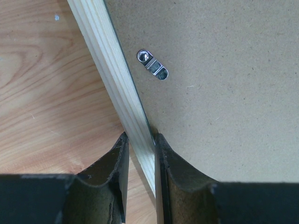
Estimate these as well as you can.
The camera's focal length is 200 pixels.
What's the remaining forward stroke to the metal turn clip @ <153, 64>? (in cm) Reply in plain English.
2.4 cm or so.
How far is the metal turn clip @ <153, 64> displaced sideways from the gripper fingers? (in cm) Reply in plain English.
0.7 cm to the right to line up with the metal turn clip @ <153, 64>.
